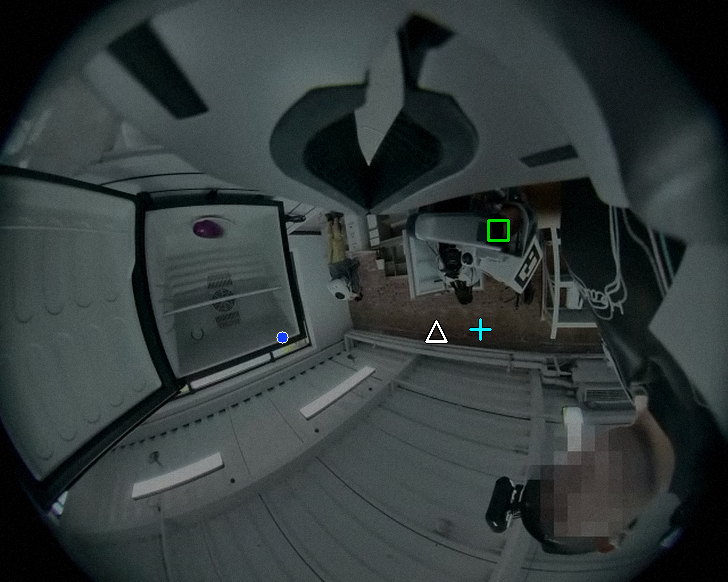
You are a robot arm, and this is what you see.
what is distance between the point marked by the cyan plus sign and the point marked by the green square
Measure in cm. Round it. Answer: 286 centimeters
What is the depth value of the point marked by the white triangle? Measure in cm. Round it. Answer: 292 centimeters
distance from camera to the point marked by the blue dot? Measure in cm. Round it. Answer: 50 centimeters
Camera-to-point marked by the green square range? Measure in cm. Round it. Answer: 15 centimeters
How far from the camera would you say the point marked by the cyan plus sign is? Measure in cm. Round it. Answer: 238 centimeters
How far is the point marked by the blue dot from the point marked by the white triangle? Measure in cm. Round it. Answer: 291 centimeters
